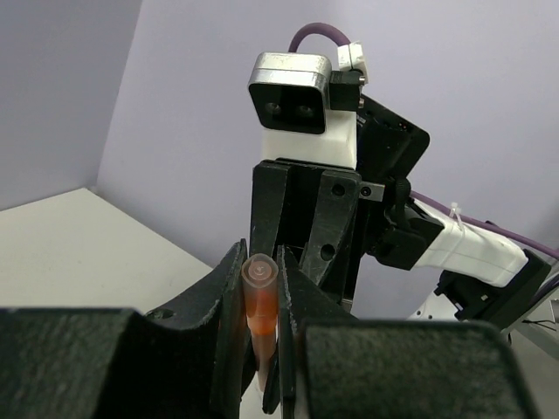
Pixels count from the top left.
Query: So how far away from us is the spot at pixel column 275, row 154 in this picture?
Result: roughly 0.214 m
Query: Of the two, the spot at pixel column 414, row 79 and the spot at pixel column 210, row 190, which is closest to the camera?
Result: the spot at pixel column 414, row 79
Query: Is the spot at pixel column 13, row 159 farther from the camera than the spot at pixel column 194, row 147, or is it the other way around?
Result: the spot at pixel column 194, row 147
